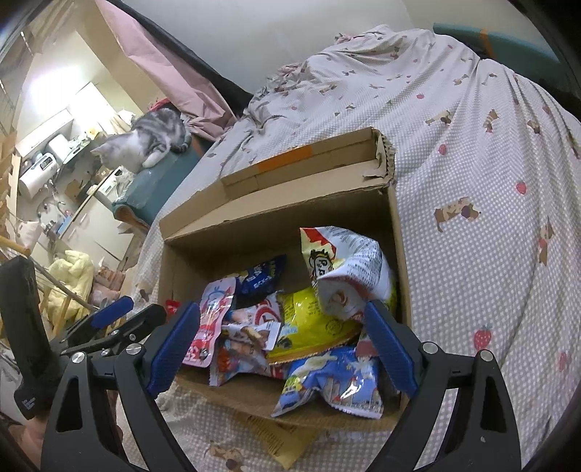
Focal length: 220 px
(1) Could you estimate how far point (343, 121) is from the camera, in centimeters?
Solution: Estimated at 50.1 centimeters.
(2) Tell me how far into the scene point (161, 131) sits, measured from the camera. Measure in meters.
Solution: Approximately 0.582 meters.
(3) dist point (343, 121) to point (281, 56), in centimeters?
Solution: About 101.9 centimeters, straight-line.
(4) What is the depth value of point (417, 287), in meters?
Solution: Roughly 0.221 meters from the viewpoint.
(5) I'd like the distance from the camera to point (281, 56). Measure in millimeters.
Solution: Depth: 1045 millimeters.
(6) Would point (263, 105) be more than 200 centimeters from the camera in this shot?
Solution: no
